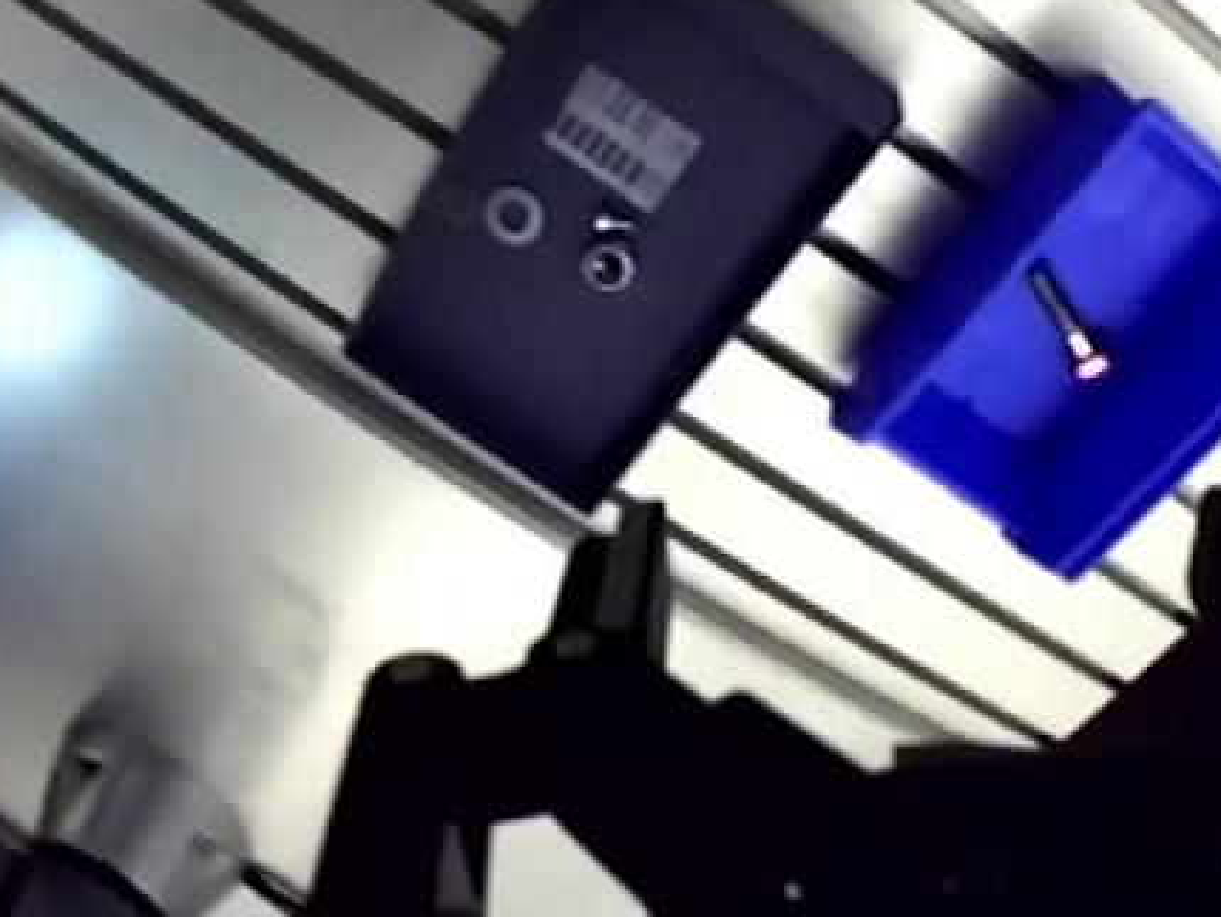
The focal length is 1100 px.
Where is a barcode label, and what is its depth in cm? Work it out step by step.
Location: (614, 132)
Opposite edges: (565, 101), (676, 176)
Apparent size = sqrt((676 - 565)^2 + (176 - 101)^2) = 134 px
True size: about 5.0 cm
Depth = focal length * true size / apparent size = 1100 * 5.0 / 134 = 41.0 cm
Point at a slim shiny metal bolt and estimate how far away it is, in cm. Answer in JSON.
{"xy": [1077, 339], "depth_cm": 40.7}
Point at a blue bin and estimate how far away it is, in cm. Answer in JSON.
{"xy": [1205, 293], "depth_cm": 39.6}
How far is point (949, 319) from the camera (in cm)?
35.9
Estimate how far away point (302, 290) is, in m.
0.456
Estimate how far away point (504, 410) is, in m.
0.457
